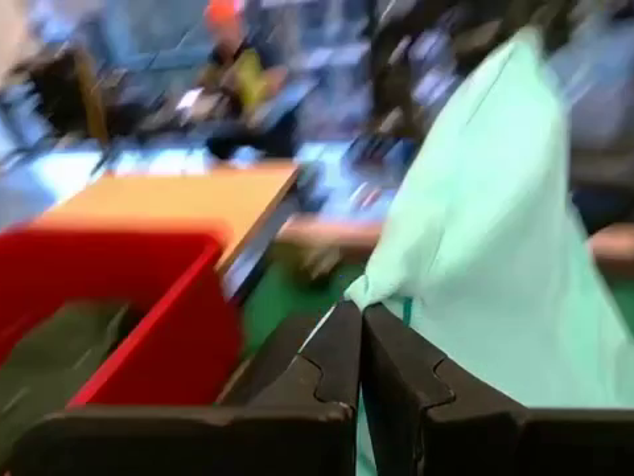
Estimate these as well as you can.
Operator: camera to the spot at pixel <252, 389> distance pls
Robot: ~56.0 centimeters
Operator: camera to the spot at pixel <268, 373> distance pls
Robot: ~57.5 centimeters
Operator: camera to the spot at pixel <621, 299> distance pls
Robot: ~65.3 centimeters
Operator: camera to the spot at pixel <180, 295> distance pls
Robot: ~49.5 centimeters
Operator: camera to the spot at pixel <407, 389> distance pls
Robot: ~6.4 centimeters
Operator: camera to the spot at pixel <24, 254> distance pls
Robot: ~71.3 centimeters
